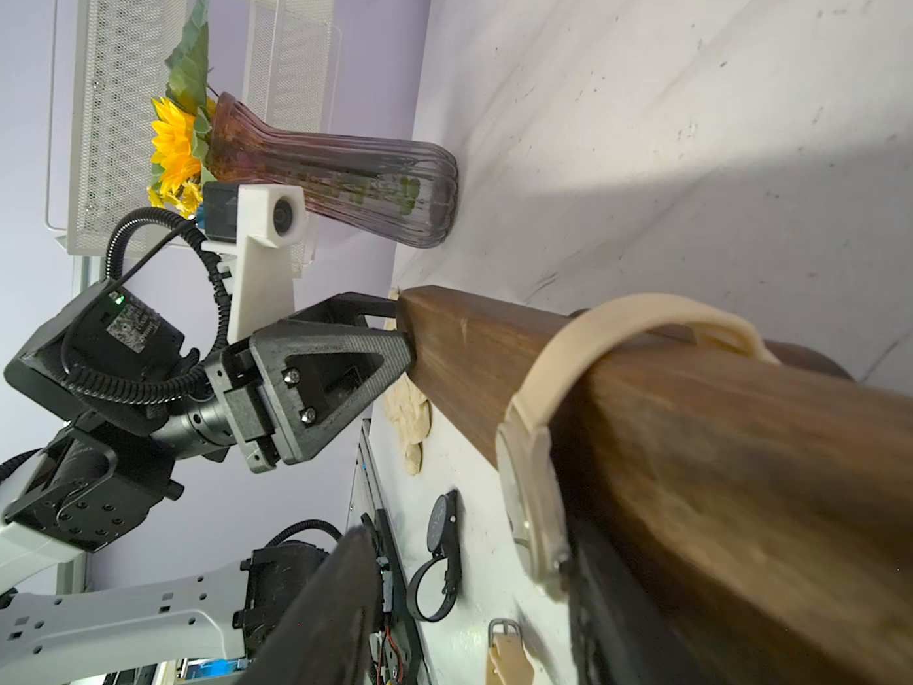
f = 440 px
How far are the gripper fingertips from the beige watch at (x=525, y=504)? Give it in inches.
0.7 inches away.
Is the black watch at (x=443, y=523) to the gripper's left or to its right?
Confirmed: left.
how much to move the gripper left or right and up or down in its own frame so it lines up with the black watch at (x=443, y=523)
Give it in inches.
It's 0.8 inches left and 8.3 inches down in the gripper's frame.
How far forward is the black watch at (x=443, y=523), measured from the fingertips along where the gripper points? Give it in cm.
17.0 centimeters ahead.
